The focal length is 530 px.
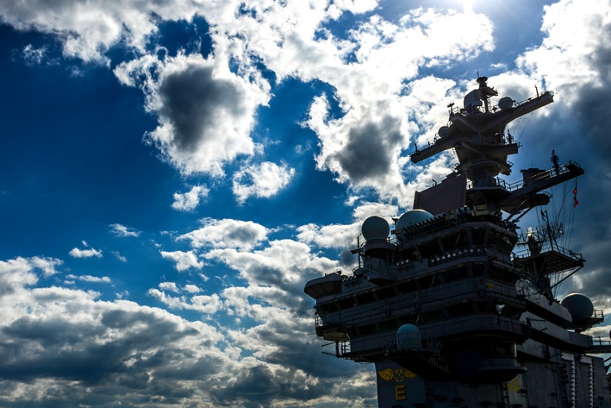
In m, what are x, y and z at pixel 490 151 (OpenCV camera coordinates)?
(18.53, -5.20, 54.19)

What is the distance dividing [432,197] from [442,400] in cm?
1872

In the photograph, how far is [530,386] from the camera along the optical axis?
46.0 metres

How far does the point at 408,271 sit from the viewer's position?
139 ft

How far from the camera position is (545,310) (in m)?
49.9

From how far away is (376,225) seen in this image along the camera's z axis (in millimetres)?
44389

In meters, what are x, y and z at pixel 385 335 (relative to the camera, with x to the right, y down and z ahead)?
(6.50, 10.66, 42.76)

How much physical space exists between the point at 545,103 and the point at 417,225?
67.2ft

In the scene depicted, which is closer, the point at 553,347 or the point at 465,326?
the point at 465,326

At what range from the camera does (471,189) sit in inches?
1960

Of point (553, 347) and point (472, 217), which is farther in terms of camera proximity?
point (553, 347)

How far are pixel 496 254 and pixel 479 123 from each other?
19.2 metres

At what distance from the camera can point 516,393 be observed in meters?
43.4

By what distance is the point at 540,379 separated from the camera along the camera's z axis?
47.7 meters

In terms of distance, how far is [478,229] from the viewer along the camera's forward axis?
41.0 m

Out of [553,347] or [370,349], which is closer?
[370,349]

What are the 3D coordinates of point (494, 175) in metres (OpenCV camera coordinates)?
(18.88, -2.78, 54.06)

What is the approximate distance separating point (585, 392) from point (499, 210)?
20672 mm

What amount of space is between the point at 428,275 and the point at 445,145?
19707 mm

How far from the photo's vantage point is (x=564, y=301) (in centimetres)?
6010

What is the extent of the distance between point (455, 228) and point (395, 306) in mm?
7989
